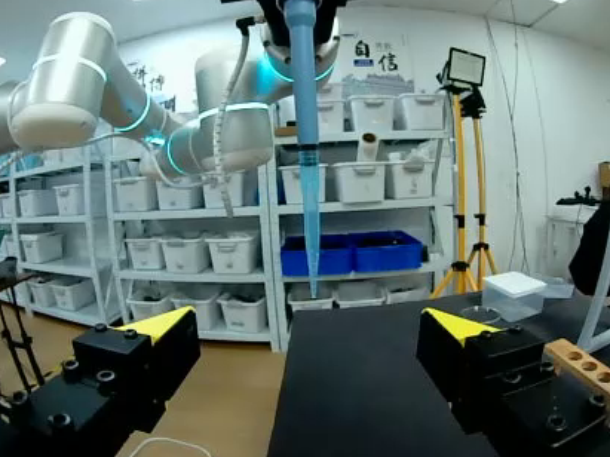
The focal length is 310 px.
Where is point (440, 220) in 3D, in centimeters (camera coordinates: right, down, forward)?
(104.2, -5.0, 226.7)

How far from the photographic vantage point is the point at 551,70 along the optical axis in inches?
83.06

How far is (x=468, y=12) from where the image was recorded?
2075 mm

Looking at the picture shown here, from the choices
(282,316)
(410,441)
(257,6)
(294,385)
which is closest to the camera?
(410,441)

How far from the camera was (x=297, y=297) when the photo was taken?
2.071 metres

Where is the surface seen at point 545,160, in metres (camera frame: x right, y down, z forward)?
(2.234, -0.575, 2.229)

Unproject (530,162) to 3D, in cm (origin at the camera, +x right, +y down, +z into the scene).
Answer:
(203.2, -55.0, 224.1)

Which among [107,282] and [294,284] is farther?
[107,282]

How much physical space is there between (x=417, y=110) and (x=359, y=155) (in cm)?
49.5

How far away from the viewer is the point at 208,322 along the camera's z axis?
79.29 inches

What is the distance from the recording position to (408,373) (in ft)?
1.411

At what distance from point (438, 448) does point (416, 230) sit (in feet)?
7.385

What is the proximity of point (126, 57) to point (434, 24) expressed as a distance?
2873mm

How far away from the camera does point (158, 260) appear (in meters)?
2.021

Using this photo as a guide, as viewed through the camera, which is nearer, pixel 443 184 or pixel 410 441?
pixel 410 441

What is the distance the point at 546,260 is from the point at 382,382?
108.26 inches

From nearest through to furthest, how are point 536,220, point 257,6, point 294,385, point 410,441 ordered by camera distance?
point 410,441
point 294,385
point 257,6
point 536,220

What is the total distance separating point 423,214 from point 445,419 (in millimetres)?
2216

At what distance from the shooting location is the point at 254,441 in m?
1.134

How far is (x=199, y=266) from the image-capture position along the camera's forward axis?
197.9cm

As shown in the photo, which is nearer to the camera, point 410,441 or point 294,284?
point 410,441

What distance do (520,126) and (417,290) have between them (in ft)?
5.677

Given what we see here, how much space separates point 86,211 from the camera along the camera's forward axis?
6.208ft
